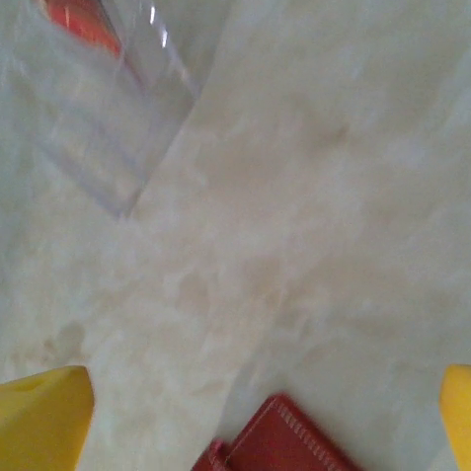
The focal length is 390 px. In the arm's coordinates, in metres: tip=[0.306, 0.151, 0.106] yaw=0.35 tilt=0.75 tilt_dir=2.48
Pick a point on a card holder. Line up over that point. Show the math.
Card holder: pixel (279, 438)
Going straight down, the gripper lands at: (358, 344)
Gap right in the picture ≈ -0.035 m
Gap up in the picture ≈ -0.044 m
Picture right, in the arm's axes = (cos(yaw), sin(yaw)) = (cos(0.35), sin(0.35)) = (0.939, 0.343)
Picture up, in the arm's axes = (-sin(yaw), cos(yaw)) = (-0.343, 0.939)
Move = gap right × picture right + gap up × picture up = -0.035 × (0.939, 0.343) + (-0.044) × (-0.343, 0.939) = (-0.018, -0.053) m
New position = tip + move = (0.306, 0.151) + (-0.018, -0.053) = (0.288, 0.098) m
Length of the move = √((-0.018)² + (-0.053)²) = 0.056 m
Lined up already (within 0.02 m)? 0.056 ≥ 0.02, so no
